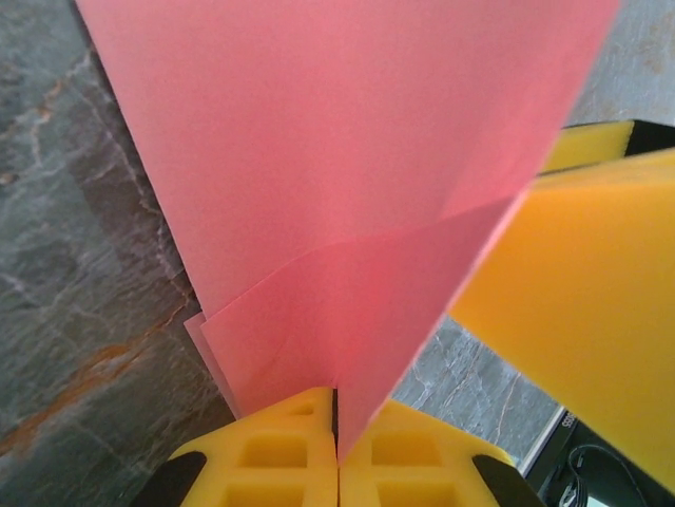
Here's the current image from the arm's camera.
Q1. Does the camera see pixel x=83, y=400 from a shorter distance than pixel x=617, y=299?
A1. No

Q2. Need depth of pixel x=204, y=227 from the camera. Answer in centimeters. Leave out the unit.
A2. 7.2

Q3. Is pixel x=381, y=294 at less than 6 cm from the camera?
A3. No

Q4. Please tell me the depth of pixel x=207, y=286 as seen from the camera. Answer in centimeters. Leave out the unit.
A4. 7.5

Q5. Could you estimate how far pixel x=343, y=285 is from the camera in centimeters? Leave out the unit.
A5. 8.9

